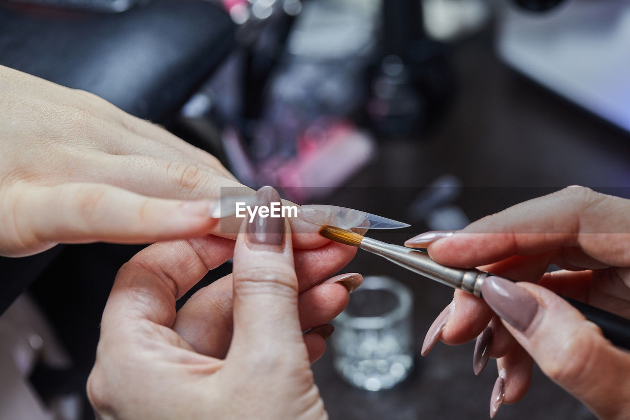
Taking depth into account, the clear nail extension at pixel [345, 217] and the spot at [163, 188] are 5.6 cm apart.
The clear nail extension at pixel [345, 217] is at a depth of 23.0 cm.
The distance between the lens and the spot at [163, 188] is 21.9 cm.
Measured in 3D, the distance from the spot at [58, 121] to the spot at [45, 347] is 11.9 cm.
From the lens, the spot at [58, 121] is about 22.5 cm away.
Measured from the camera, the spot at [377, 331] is 33.5 cm away.
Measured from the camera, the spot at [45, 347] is 30.3 cm away.
